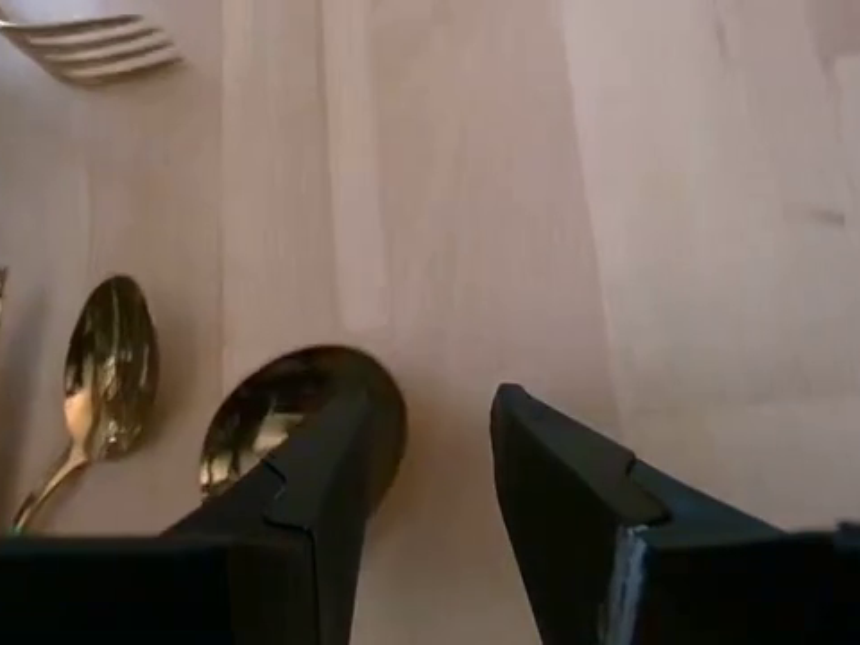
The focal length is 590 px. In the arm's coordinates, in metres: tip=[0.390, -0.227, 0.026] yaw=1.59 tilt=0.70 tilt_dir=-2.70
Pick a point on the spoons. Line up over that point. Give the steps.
Spoons: at (110, 384)
Going straight down, the gripper lands at: (453, 433)
Error right in the picture: about -0.083 m
Error up in the picture: about 0.013 m
Picture right, in the arm's axes = (cos(yaw), sin(yaw)) = (cos(1.59), sin(1.59)) = (-0.019, 1.000)
Picture up, in the arm's axes = (-sin(yaw), cos(yaw)) = (-1.000, -0.019)
Move = error right * picture right + error up * picture up = -0.083 * (-0.019, 1.000) + 0.013 * (-1.000, -0.019) = (-0.011, -0.083) m
Target = tip + move = (0.390, -0.227) + (-0.011, -0.083) = (0.379, -0.310) m
Length of the move = sqrt((-0.011)^2 + (-0.083)^2) = 0.084 m
Lined up before moving (within 0.02 m)? 0.084 >= 0.02, so no
